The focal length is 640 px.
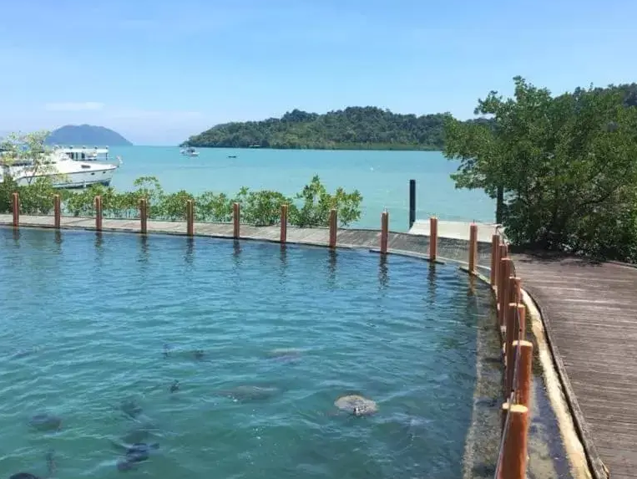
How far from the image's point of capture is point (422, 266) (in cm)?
1992

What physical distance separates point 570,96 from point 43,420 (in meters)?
16.8

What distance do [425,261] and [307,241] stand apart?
4.84 metres

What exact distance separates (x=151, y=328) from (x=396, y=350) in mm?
5151

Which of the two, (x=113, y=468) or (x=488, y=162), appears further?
(x=488, y=162)

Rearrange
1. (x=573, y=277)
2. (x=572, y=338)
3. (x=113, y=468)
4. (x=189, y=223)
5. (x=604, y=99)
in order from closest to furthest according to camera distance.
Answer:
1. (x=113, y=468)
2. (x=572, y=338)
3. (x=573, y=277)
4. (x=604, y=99)
5. (x=189, y=223)

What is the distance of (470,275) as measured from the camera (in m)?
18.5

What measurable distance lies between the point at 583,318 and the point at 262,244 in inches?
539

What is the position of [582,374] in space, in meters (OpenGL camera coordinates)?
(3.66, -1.86, -9.06)

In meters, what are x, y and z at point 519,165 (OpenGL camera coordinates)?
(5.91, 2.16, -18.98)

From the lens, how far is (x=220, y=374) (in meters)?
11.0

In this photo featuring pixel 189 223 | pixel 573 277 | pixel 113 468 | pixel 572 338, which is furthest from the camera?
pixel 189 223

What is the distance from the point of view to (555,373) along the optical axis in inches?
367

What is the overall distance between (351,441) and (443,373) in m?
2.99

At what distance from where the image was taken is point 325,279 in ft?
60.1

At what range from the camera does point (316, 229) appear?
26.1 meters

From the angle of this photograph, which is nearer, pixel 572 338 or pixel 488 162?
pixel 572 338

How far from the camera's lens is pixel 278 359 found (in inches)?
464

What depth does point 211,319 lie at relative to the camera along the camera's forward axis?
14.2 m

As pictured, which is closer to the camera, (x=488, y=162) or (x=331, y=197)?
(x=488, y=162)

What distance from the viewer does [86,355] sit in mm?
11737

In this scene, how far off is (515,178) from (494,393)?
10534 mm

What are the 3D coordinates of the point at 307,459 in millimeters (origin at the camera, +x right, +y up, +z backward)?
(-143, -2826, -8283)
